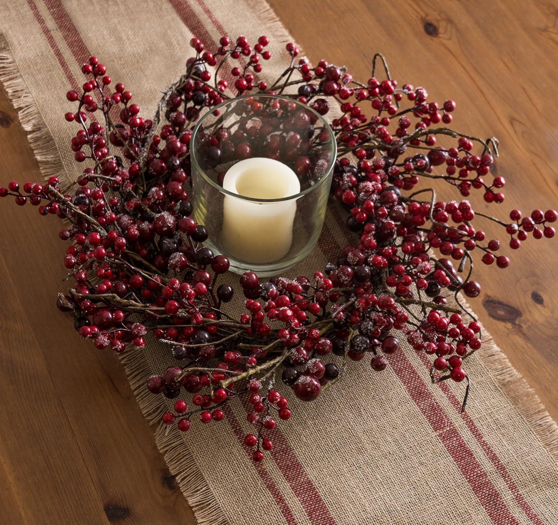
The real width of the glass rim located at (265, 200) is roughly 0.116m.
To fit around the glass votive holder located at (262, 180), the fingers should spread 0.118m.
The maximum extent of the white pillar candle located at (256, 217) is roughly 0.089m.
